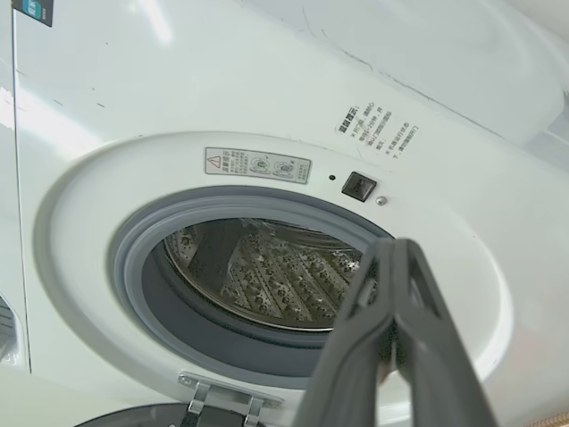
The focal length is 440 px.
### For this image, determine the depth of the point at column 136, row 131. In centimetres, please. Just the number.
34.3

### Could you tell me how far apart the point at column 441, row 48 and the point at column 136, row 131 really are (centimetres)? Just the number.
24.5

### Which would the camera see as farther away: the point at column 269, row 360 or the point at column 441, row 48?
point at column 269, row 360

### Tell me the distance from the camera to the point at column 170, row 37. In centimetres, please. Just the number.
28.8

